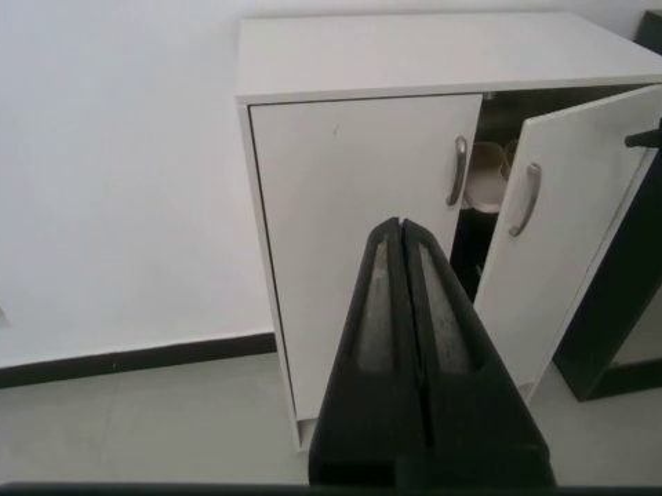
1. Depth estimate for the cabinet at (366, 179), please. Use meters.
I'd say 0.491 m.
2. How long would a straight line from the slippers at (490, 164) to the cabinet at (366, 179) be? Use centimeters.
Around 27.4 cm.
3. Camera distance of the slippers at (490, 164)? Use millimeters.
The camera is 669 mm from the slippers at (490, 164).
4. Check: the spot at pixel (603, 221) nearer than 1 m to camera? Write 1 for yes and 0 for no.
1
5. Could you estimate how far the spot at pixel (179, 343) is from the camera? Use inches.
The depth is 40.5 in.
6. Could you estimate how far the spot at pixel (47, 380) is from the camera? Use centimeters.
I'd estimate 102.6 cm.
